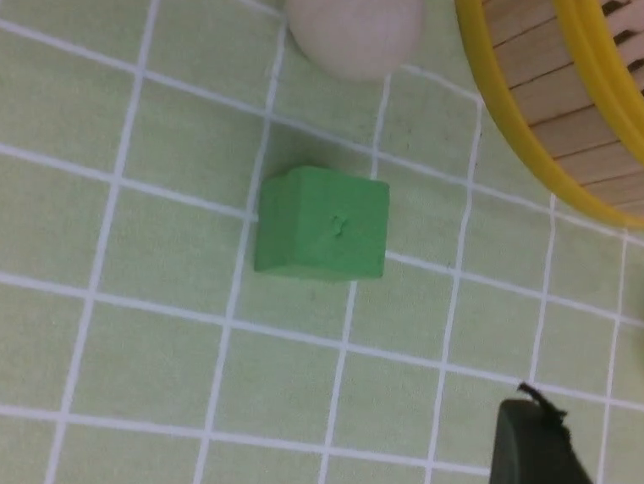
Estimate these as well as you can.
Q1. Compute the depth of point (x=535, y=464) in camera coordinates. Measure in millimeters. Reply in plain English.
A1. The distance from the camera to point (x=535, y=464) is 91 mm.

Q2. How far does the camera sit from point (x=49, y=13)? Measure in millimeters. Reply in plain English.
A2. The distance between the lens and point (x=49, y=13) is 257 mm.

Q3. Estimate depth: point (x=470, y=88). Measure in millimeters. Reply in plain English.
A3. Point (x=470, y=88) appears at a camera distance of 343 mm.

Q4. Which one is more in the foreground, point (x=424, y=435) or point (x=173, y=255)? Reply in plain English.
A4. Between point (x=424, y=435) and point (x=173, y=255), the one that comes first in depth is point (x=173, y=255).

Q5. Q: distance between point (x=470, y=88) and point (x=173, y=255)? Measure in millimeters. Reply in plain English.
A5. A straight line from point (x=470, y=88) to point (x=173, y=255) would be 158 mm long.

